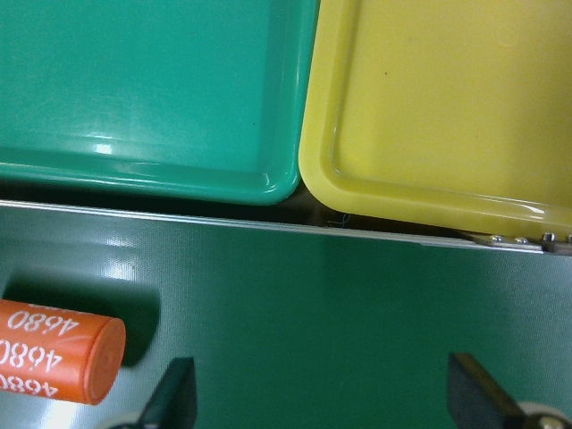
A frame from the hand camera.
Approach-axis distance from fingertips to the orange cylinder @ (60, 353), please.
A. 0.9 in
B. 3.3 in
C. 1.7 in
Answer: C
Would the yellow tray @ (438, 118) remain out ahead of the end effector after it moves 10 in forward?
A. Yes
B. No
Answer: B
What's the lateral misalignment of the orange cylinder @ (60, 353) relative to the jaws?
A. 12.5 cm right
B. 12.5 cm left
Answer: B
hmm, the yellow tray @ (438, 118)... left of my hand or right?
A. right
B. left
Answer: A
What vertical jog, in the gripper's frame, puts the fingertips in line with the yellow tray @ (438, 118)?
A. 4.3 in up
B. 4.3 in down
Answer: A
